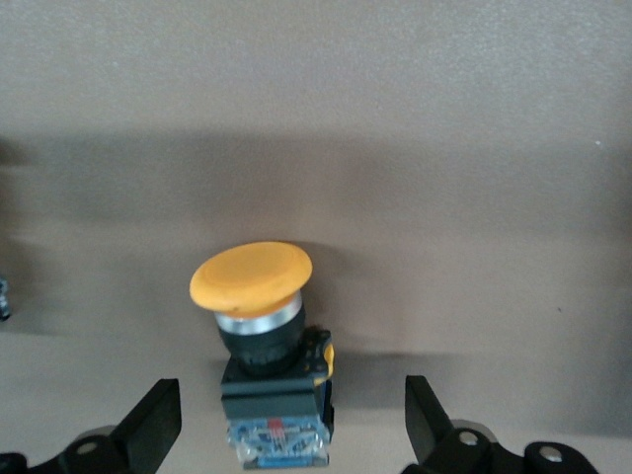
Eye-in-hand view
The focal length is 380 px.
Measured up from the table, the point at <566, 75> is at 0 cm.
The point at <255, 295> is 3 cm above the table.
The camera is 13 cm above the table.
